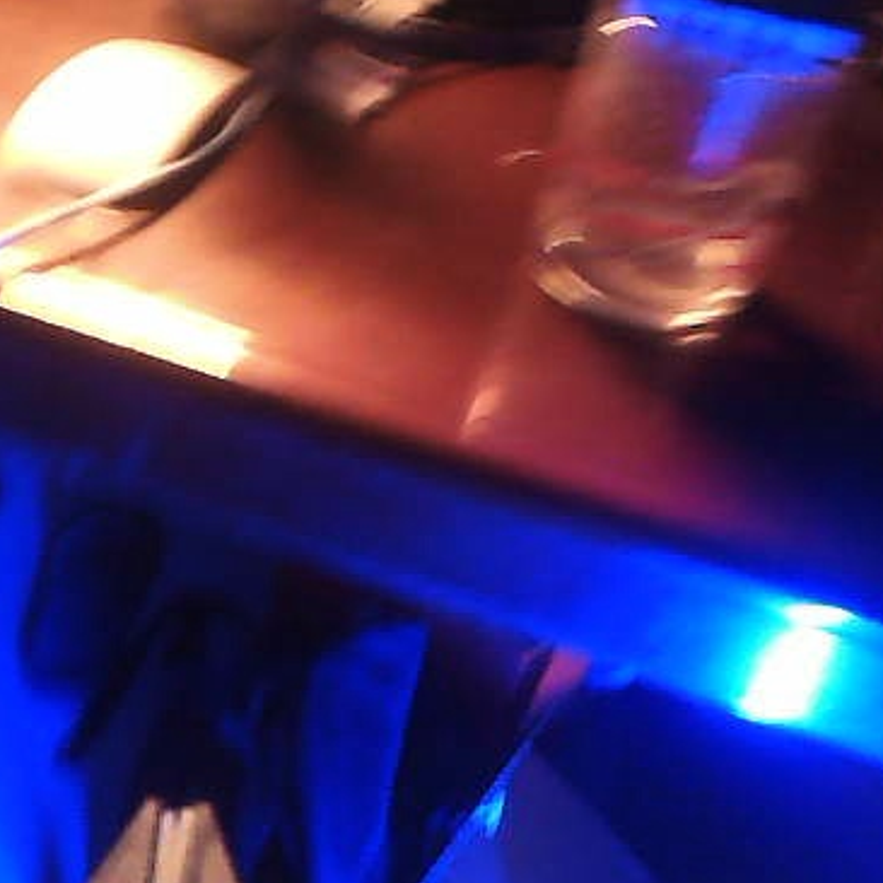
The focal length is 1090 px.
Centering the tool tip on the white mouse seen at column 126, row 104 calls for a sideways translation of 0.05 m left.
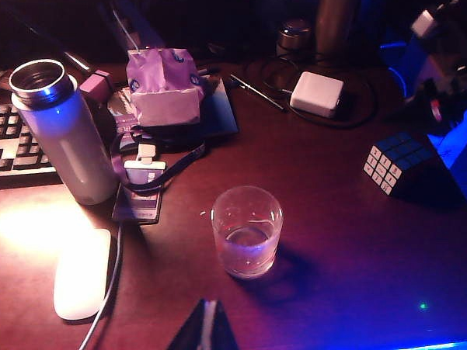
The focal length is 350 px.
Centering the tool tip on the tall bottle seen at column 51, row 105 calls for a sideways translation of 0.19 m left.
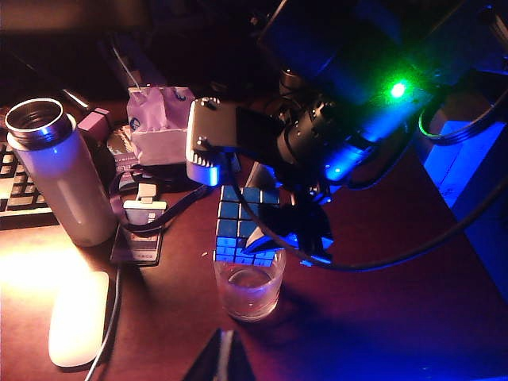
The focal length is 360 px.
Centering the tool tip on the white mouse seen at column 76, row 329 calls for a sideways translation of 0.20 m left.
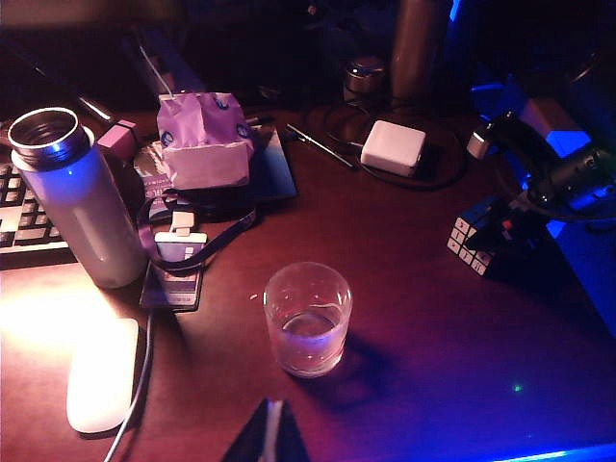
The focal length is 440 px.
Centering the tool tip on the white mouse seen at column 99, row 394 calls for a sideways translation of 0.19 m left.
